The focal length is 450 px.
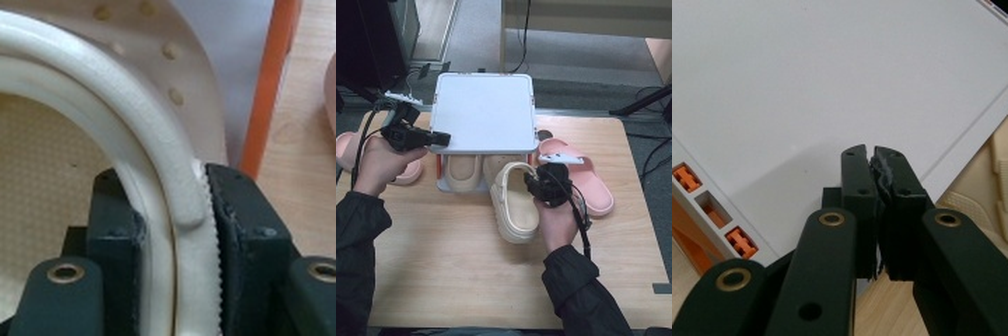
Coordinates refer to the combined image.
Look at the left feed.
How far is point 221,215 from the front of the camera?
0.282 feet

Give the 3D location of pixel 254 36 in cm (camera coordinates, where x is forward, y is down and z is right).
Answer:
(26.7, -7.7, 5.0)

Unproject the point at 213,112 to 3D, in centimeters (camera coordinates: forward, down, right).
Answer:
(16.1, -2.0, 1.6)

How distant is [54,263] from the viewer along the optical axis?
0.237 ft

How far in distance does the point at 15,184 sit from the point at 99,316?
127mm

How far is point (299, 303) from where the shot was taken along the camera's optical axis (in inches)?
2.66

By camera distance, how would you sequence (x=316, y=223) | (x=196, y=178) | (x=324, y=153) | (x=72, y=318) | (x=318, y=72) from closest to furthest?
(x=72, y=318) < (x=196, y=178) < (x=316, y=223) < (x=324, y=153) < (x=318, y=72)

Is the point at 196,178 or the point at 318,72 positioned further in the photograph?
the point at 318,72

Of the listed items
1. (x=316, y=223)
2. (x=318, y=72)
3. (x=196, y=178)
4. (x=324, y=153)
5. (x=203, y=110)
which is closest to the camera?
(x=196, y=178)

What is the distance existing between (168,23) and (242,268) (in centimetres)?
11.6

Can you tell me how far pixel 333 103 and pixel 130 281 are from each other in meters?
0.173

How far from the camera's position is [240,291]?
77 mm

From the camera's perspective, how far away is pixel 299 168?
22.3 centimetres

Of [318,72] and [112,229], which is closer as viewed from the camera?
[112,229]

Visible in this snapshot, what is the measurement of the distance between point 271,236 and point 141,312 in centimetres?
2.7

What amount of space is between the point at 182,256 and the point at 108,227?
15mm

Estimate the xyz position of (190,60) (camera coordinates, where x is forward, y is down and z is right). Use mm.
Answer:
(165, -39, 8)

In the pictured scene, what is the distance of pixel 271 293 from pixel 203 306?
1.2 centimetres

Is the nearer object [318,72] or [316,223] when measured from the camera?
[316,223]

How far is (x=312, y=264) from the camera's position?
0.074 meters

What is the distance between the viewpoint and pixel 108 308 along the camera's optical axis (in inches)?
2.97

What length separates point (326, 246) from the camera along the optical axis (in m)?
0.199

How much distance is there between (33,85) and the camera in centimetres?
8.0
